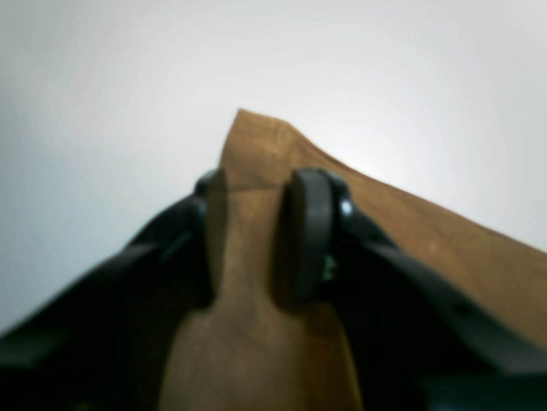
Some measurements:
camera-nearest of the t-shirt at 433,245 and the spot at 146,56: t-shirt at 433,245
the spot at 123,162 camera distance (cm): 13.0
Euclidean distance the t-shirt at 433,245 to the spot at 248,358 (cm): 8.1
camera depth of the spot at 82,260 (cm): 11.7
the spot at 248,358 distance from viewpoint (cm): 10.3
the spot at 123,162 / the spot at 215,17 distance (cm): 8.6
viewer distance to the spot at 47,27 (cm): 15.2
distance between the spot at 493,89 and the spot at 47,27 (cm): 21.7
